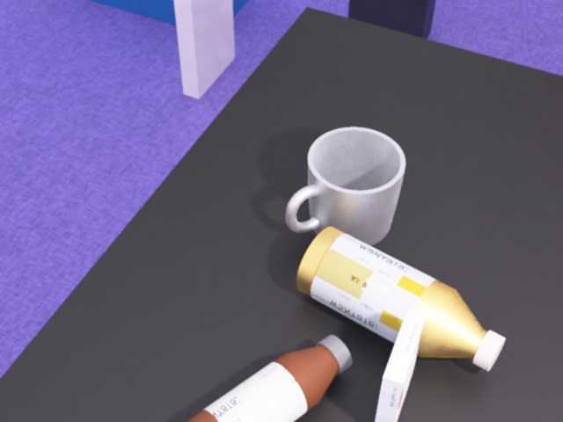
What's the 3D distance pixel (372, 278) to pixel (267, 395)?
13 cm
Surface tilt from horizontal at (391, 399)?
90°
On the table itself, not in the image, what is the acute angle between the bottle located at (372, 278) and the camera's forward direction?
55°
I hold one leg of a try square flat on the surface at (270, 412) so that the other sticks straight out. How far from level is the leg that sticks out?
47°
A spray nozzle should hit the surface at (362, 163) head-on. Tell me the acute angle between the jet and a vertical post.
86°
